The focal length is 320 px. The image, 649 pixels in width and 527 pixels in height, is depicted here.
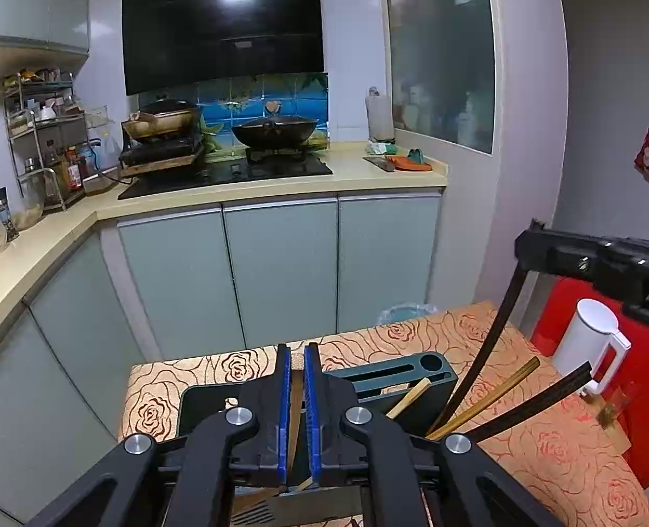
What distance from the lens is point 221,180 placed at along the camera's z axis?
39.34 inches

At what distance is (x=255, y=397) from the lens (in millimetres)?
87

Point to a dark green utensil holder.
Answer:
(397, 378)

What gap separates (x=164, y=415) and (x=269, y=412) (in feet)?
1.228

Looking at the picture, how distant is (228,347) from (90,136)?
1174mm

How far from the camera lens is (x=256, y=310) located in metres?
1.147

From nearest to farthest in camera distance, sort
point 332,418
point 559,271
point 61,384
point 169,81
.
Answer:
point 332,418
point 559,271
point 61,384
point 169,81

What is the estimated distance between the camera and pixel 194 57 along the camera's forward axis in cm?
103.1

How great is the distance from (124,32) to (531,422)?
171.0cm

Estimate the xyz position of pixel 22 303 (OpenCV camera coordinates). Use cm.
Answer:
(-65.5, 8.2, 46.1)

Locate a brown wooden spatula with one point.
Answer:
(294,409)

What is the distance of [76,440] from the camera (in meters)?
0.542

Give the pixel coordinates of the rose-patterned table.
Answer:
(553, 451)

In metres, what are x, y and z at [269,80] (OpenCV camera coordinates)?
(-0.226, -0.824, 1.250)

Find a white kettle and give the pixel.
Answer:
(592,342)

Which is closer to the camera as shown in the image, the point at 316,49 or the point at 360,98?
the point at 316,49

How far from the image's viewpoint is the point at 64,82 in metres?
0.867

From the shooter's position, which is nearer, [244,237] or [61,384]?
[61,384]

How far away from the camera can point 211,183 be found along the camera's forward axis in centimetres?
97.6

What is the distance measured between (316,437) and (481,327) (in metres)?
0.528

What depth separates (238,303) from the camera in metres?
1.117
